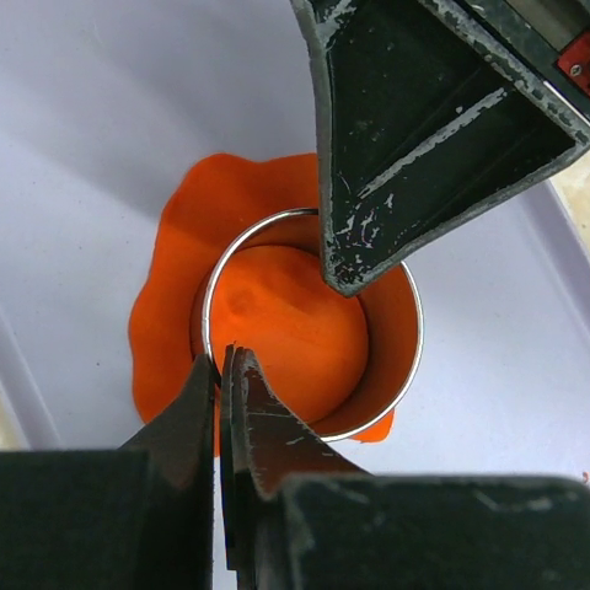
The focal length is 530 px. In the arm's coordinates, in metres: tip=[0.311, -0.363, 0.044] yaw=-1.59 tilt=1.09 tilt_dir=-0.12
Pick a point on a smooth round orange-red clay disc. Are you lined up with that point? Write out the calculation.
Smooth round orange-red clay disc: pixel (283, 316)
Going straight down, the gripper lands at: (208, 372)
Offset right in the image ≈ 0.027 m
Offset up in the image ≈ 0.020 m
Image right, in the arm's axes = (cos(yaw), sin(yaw)) = (cos(-1.59), sin(-1.59)) = (-0.019, -1.000)
Image up, in the arm's axes = (-sin(yaw), cos(yaw)) = (1.000, -0.019)
Move = offset right * image right + offset up * image up = 0.027 * (-0.019, -1.000) + 0.020 * (1.000, -0.019) = (0.019, -0.027) m
Target = tip + move = (0.311, -0.363) + (0.019, -0.027) = (0.330, -0.390) m
Length of the move = sqrt(0.019^2 + (-0.027)^2) = 0.033 m
Lined up (within 0.02 m)? 0.033 >= 0.02, so no
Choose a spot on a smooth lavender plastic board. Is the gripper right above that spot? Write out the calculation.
Smooth lavender plastic board: pixel (76, 97)
Going straight down, the gripper lands at: (208, 372)
Offset right in the image ≈ -0.050 m
Offset up in the image ≈ 0.095 m
Image right, in the arm's axes = (cos(yaw), sin(yaw)) = (cos(-1.59), sin(-1.59)) = (-0.019, -1.000)
Image up, in the arm's axes = (-sin(yaw), cos(yaw)) = (1.000, -0.019)
Move = offset right * image right + offset up * image up = -0.050 * (-0.019, -1.000) + 0.095 * (1.000, -0.019) = (0.096, 0.048) m
Target = tip + move = (0.311, -0.363) + (0.096, 0.048) = (0.407, -0.315) m
Length of the move = sqrt(0.096^2 + 0.048^2) = 0.107 m
Lined up (within 0.02 m)? 0.107 >= 0.02, so no
